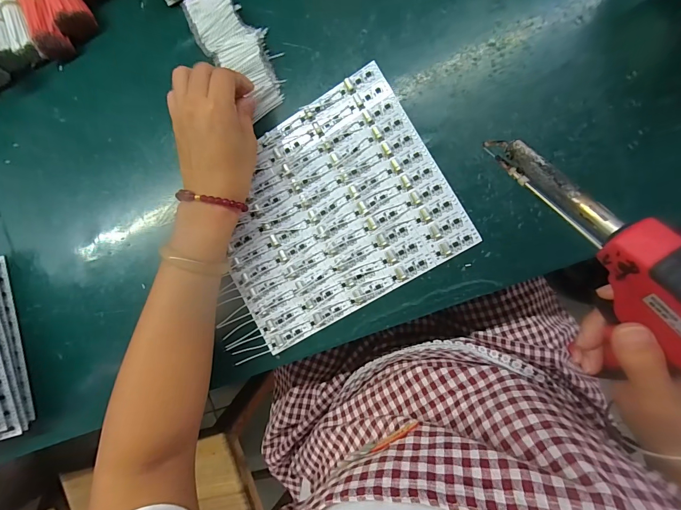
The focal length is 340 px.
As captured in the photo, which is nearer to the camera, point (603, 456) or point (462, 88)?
point (603, 456)

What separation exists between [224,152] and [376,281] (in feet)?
0.583

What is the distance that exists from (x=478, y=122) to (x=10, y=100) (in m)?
0.525

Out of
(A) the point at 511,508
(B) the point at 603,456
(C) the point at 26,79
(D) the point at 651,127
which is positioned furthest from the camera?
(C) the point at 26,79

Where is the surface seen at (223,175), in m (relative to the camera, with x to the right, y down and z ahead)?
(-0.099, -0.067, 0.287)

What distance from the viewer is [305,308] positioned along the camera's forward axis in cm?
34.3

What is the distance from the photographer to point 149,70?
0.367 meters

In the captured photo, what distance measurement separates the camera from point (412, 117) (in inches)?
12.66

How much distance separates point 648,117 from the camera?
287mm

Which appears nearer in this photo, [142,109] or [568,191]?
[568,191]

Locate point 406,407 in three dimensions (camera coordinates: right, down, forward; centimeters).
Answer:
(6.0, 13.8, 30.8)

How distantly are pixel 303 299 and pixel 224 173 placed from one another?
140mm

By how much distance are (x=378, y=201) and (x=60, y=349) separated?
404 millimetres

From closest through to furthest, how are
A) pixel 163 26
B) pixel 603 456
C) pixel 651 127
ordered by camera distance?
pixel 603 456 < pixel 651 127 < pixel 163 26

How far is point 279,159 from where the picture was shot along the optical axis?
1.119 ft

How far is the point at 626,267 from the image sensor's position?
0.611 feet

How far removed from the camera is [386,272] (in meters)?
0.328

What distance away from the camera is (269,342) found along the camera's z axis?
348 millimetres

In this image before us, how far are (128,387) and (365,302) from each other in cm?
21.5

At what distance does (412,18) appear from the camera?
317 mm

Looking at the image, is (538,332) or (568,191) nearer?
(568,191)

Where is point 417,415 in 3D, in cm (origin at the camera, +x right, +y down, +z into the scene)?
(6.7, 14.1, 29.8)

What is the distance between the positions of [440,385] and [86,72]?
49.6cm
